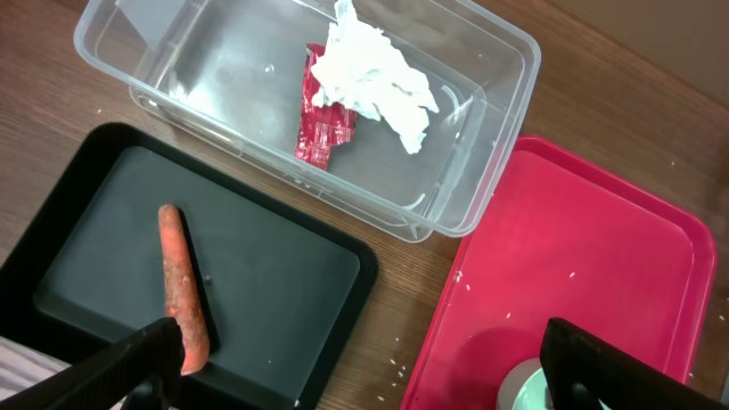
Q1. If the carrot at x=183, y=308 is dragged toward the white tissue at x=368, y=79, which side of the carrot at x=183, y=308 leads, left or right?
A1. right

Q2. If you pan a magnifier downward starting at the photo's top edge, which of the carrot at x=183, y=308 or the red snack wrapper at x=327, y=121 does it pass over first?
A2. the red snack wrapper

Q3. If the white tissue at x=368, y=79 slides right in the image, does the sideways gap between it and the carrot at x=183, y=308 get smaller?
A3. no

